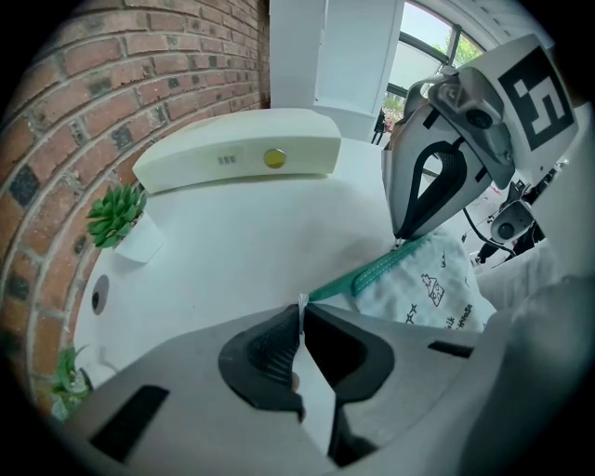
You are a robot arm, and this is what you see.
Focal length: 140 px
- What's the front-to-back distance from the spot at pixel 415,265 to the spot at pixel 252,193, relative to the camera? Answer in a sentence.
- The distance from the camera to the spot at pixel 252,193 exceeds that to the spot at pixel 415,265 by 7.2 cm.
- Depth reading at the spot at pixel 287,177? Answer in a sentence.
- The range from the camera to the spot at pixel 287,177 is 20.3 cm.
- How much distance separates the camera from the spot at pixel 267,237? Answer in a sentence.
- The range from the camera to the spot at pixel 267,237 is 14.4 cm.
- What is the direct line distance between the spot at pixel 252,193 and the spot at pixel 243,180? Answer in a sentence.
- In the real scene, the spot at pixel 252,193 and the spot at pixel 243,180 are separated by 3.7 cm, point to point.
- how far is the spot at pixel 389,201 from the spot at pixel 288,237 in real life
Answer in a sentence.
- A straight line from the spot at pixel 288,237 to the spot at pixel 389,201 would be 10.4 cm long.
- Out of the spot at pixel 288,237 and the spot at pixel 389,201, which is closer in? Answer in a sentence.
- Looking at the spot at pixel 288,237 and the spot at pixel 389,201, what sits nearer the lens is the spot at pixel 389,201.
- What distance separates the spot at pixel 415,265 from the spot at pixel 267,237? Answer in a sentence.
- The distance of the spot at pixel 415,265 from the spot at pixel 267,237 is about 14.9 cm.
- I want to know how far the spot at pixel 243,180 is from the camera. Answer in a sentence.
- Relative to the camera, the spot at pixel 243,180 sits at a depth of 19.5 cm.
